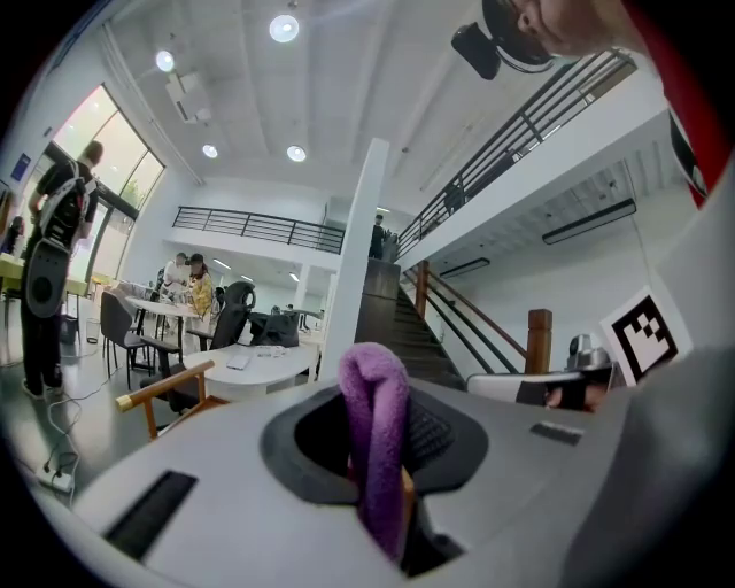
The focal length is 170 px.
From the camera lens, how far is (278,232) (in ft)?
12.06

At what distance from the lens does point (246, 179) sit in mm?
3594

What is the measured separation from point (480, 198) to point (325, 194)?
13.303 ft

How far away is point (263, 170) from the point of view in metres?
3.53

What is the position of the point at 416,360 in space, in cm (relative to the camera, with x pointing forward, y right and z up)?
(143.0, 41.1, -57.9)

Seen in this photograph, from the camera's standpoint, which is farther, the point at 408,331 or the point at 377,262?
the point at 408,331

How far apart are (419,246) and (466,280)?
110.3 centimetres

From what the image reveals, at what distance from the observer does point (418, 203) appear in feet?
15.58

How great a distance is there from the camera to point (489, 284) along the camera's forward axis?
2.43 meters

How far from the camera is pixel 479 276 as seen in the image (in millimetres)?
2648

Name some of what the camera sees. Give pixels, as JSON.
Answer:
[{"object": "cloth", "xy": [377, 396]}]

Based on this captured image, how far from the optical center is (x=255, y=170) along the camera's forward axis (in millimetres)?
3478

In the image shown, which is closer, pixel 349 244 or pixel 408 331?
pixel 349 244

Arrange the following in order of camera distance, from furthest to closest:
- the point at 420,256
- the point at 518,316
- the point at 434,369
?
the point at 420,256, the point at 518,316, the point at 434,369

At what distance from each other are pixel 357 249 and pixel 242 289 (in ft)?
2.09

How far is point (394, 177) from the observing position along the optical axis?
13.660 feet

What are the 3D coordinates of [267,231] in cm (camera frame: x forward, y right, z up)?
(359.2, -240.5, 147.9)

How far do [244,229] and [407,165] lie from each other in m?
4.27
